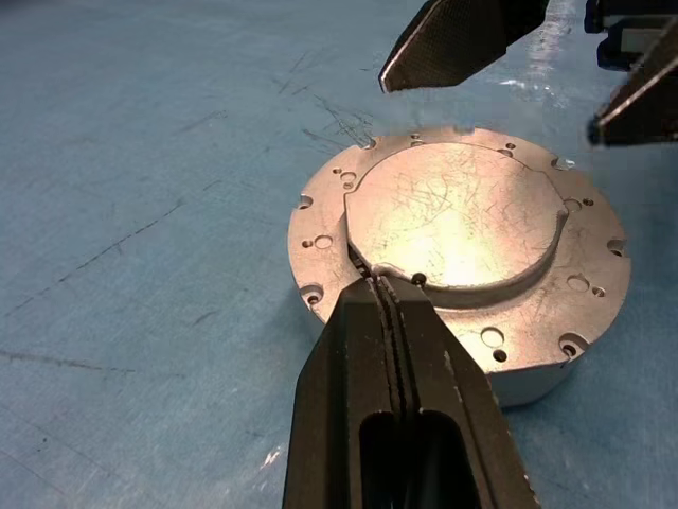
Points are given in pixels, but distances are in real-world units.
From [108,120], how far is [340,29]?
7.04 inches

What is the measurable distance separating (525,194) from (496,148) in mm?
24

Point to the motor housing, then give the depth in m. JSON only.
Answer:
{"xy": [530, 383], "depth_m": 0.104}

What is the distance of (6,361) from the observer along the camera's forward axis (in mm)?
134

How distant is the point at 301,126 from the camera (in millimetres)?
224

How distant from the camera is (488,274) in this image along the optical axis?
10.3 centimetres

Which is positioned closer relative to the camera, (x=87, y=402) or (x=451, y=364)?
(x=451, y=364)

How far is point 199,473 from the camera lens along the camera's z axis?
0.111 m

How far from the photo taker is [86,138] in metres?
0.222

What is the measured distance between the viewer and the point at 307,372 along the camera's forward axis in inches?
2.70

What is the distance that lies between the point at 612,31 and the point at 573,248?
7.7 cm

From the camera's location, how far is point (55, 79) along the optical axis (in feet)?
0.879

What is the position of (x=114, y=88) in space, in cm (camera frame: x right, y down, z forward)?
(-14.1, -10.5, 25.8)

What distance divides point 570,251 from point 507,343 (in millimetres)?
34

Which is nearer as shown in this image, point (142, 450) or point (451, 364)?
point (451, 364)

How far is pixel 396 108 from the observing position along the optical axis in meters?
0.234

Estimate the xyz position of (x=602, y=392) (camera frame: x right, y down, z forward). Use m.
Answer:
(0.078, 0.040, 0.123)

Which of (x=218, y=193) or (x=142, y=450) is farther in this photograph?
(x=218, y=193)
